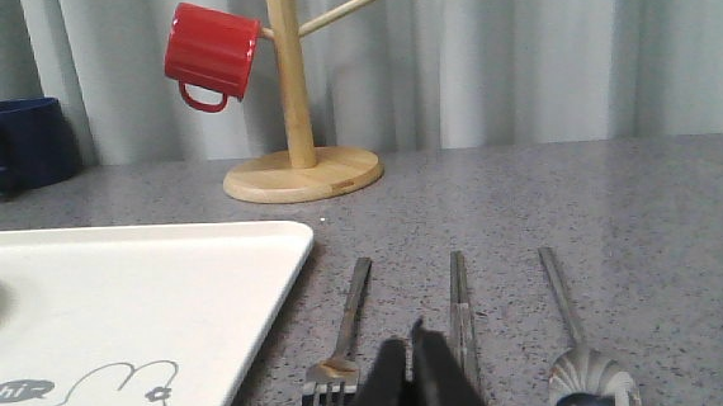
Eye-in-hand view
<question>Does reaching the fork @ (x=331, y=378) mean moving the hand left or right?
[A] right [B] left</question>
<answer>[B]</answer>
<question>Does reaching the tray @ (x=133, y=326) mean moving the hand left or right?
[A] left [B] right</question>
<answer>[A]</answer>
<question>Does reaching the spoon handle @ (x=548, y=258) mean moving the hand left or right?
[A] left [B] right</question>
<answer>[B]</answer>
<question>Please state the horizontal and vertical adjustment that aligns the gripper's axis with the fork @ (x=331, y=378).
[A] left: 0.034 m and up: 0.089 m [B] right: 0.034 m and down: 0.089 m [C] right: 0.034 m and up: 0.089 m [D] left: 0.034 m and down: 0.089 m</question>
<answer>[D]</answer>
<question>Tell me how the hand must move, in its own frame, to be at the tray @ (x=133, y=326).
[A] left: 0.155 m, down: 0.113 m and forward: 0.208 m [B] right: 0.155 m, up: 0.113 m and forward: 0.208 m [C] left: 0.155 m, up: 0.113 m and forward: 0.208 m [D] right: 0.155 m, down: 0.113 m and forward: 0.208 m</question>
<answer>[A]</answer>
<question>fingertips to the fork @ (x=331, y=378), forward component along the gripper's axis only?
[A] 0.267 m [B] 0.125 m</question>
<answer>[B]</answer>
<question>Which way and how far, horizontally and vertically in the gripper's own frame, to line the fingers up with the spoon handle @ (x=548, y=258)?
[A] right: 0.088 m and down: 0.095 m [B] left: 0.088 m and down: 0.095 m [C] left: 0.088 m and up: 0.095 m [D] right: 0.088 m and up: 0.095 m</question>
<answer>[A]</answer>
